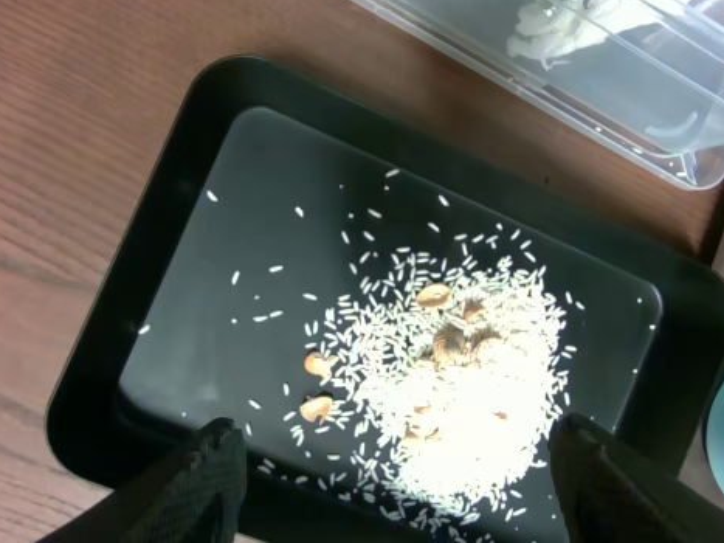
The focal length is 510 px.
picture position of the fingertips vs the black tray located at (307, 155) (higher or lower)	lower
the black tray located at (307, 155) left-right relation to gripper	left
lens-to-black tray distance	24.6 cm
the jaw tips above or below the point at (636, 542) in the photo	above
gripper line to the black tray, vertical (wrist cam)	up 1.2 cm
